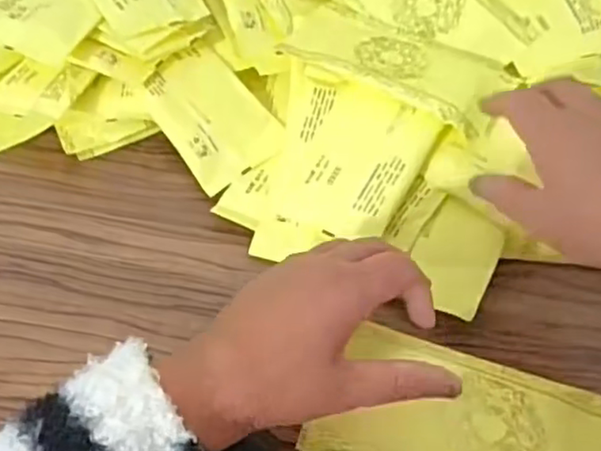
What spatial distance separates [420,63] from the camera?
1.702 ft

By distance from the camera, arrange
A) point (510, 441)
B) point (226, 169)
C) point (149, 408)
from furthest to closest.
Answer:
1. point (226, 169)
2. point (510, 441)
3. point (149, 408)

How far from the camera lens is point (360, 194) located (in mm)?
467

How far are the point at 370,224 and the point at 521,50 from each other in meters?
0.210

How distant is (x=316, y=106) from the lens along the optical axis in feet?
1.680

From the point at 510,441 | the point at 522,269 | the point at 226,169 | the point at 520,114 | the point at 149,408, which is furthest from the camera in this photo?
the point at 226,169

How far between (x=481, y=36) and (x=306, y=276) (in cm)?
32.3

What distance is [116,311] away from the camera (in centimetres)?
43.6

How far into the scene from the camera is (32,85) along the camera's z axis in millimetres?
528

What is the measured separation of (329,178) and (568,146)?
0.531ft

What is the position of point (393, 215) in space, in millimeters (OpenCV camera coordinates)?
(65, -6, 469)

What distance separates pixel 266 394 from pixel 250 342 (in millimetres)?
25

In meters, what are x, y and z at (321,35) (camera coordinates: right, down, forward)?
(0.015, -0.156, 0.534)

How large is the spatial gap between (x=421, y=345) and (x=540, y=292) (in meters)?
0.098

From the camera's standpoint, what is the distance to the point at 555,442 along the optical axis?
1.208 feet

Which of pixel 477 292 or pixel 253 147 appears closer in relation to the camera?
pixel 477 292

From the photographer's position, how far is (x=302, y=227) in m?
0.466

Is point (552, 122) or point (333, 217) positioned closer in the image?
point (552, 122)

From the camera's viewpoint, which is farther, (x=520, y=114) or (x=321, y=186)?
(x=321, y=186)

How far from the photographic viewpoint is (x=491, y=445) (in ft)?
1.178

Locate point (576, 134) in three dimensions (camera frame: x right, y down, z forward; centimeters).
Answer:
(15.0, -5.0, 37.7)

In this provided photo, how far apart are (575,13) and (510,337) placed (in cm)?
28.4

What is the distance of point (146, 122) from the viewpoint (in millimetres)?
528
